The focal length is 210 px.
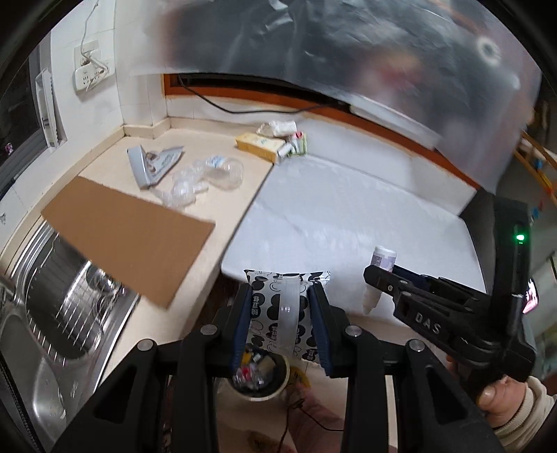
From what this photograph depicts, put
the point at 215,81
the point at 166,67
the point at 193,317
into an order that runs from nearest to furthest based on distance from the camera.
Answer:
the point at 193,317
the point at 166,67
the point at 215,81

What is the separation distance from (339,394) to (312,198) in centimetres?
92.6

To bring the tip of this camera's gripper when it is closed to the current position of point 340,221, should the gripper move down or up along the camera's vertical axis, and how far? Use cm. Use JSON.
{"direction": "up", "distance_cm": 6.3}

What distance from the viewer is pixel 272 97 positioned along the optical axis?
0.446 meters

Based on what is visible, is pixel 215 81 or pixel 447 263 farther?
pixel 215 81

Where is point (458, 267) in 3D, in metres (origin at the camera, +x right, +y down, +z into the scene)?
(0.437, 0.076, 0.380)

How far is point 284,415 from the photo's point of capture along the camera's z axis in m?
0.703

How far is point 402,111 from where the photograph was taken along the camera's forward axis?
13.65 inches

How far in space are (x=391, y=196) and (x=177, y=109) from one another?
66.7cm

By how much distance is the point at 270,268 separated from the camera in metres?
0.322

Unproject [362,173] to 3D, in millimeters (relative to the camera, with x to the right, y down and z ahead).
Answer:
(230, -170, 531)

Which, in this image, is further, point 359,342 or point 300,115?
point 300,115

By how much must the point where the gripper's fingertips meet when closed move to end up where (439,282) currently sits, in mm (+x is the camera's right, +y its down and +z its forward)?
(155, 9, 28)

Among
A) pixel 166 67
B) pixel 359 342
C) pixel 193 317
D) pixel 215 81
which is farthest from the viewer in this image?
pixel 215 81

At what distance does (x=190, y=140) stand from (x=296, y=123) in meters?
0.297

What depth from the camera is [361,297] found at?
12.23 inches

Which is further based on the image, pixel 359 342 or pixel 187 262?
pixel 187 262

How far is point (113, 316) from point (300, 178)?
1.473 feet

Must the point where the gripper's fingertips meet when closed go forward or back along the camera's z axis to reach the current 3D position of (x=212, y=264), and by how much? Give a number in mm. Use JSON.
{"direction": "forward", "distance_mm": 177}

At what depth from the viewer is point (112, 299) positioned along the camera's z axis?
24.1 cm

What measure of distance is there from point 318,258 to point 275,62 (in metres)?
0.404

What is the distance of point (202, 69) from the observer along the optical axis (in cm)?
35.1

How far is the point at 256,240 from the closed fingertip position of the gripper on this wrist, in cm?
22.4

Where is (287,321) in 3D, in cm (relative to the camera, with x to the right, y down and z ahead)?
(0.5, 4.5, 10.7)

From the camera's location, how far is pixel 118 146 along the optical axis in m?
0.497

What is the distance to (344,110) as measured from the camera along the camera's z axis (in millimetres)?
428

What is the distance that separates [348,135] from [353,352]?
51.8 centimetres
